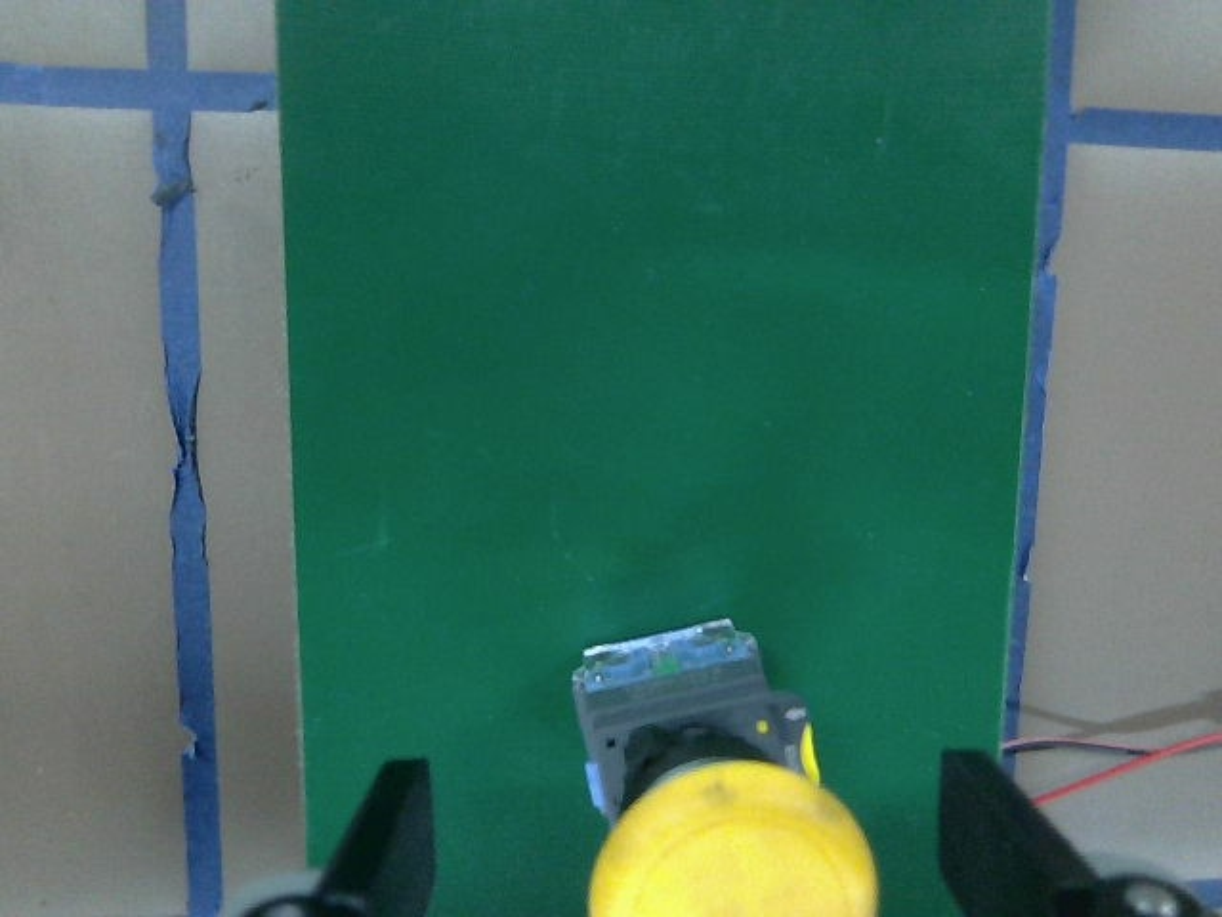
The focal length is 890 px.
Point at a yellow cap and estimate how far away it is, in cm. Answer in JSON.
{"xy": [739, 839], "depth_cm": 13.8}
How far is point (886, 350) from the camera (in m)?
0.179
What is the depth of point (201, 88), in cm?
23.1
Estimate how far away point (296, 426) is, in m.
0.172
